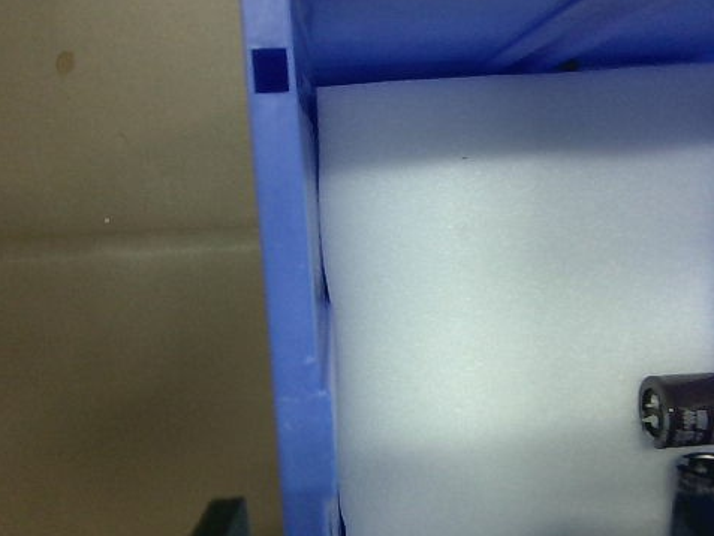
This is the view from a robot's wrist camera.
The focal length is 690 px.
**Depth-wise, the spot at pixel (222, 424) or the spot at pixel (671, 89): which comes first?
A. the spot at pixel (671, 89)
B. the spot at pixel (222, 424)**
A.

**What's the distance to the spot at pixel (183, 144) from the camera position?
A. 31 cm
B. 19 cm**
A.

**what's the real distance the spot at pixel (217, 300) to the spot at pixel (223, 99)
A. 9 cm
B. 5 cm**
A.

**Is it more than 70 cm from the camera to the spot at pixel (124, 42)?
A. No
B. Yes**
A.

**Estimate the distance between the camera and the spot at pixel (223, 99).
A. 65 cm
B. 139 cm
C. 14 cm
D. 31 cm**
D.

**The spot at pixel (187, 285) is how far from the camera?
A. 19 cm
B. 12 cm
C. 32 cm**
C.

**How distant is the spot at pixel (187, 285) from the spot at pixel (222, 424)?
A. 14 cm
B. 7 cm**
B.

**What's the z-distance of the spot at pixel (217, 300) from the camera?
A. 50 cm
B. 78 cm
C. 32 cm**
C.

